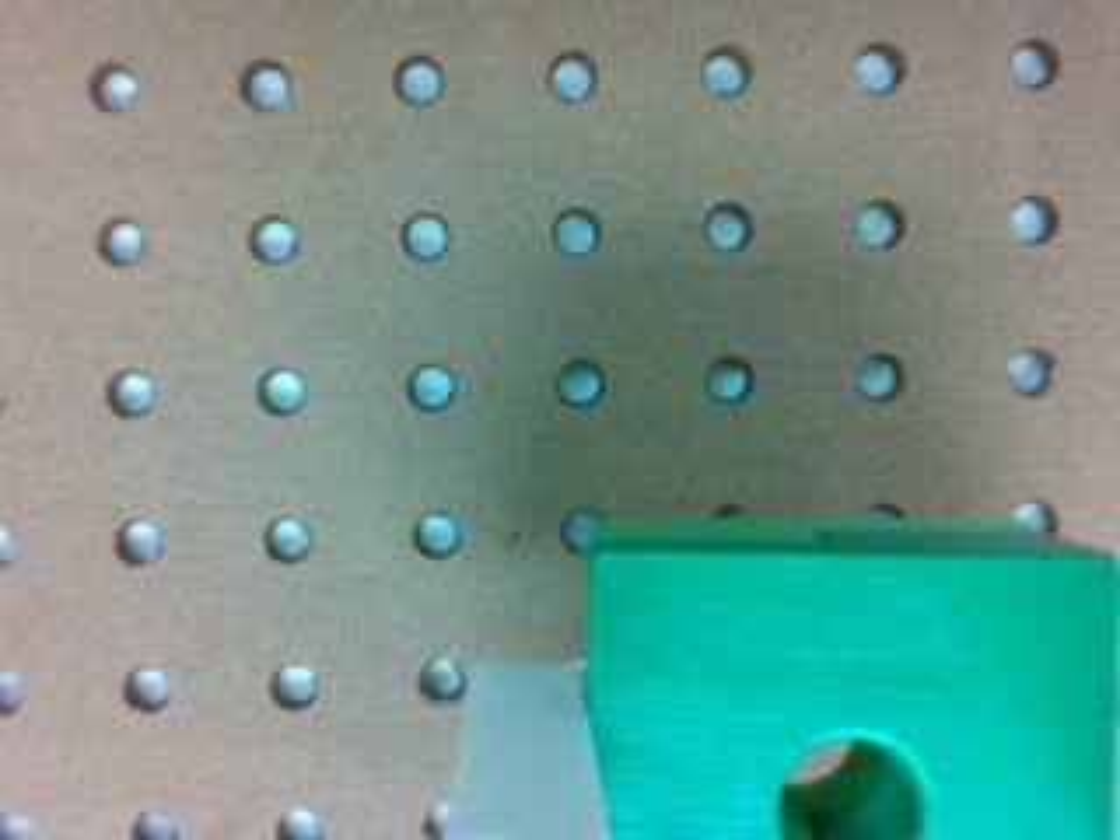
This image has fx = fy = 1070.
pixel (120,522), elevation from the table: 0 inches
